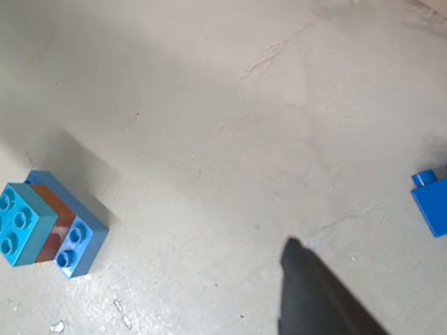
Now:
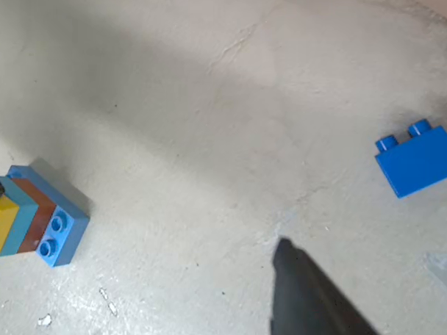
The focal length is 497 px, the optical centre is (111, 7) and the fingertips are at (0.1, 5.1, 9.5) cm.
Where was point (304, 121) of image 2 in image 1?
[335, 146]
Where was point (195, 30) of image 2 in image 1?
[223, 42]
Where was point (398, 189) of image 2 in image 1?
[434, 227]
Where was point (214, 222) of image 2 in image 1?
[235, 242]
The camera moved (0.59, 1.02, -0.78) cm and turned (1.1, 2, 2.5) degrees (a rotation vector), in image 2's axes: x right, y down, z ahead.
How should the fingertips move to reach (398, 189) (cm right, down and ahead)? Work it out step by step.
Same point in image 1: (434, 227)
Lens distortion: small
Without the rotation = (434, 227) rotated by (-1.1, -2, -2.5) degrees = (422, 220)
Shift in y = 220 - 189 = 31 px
Pixels from centre = 220 - 7 = 213 px
Depth = (focal length * move down - pixels from centre * move ahead) / shift = (497 * 1.02 - 213 * (-0.78)) / 31 = (506.94 - (-166.14)) / 31 = 673.08 / 31 = 21.7 cm
Right of the camera: about 12.6 cm
Down from the camera: about 7.4 cm
Offset = (right, down, depth) - fingertips = (12.6, 7.4, 21.7) - (0.1, 5.1, 9.5) = (12.5, 2.3, 12.2) cm
Would the fingertips close on that exact spot? no
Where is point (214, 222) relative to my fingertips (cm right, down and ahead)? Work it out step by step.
Same point in image 1: (235, 242)
Lens distortion: small
Without the rotation = (235, 242) rotated by (-1.1, -2, -2.5) degrees = (228, 246)
Shift in y = 246 - 222 = 24 px
Pixels from centre = 246 - 7 = 239 px
Depth = (focal length * move down - pixels from centre * move ahead) / shift = (497 * 1.02 - 239 * (-0.78)) / 24 = (506.94 - (-186.42)) / 24 = 693.36 / 24 = 28.9 cm
Right of the camera: about 6.0 cm
Down from the camera: about 11.7 cm
Offset = (right, down, depth) - fingertips = (6.0, 11.7, 28.9) - (0.1, 5.1, 9.5) = (5.9, 6.6, 19.4) cm
Would the fingertips close on that exact spot? no
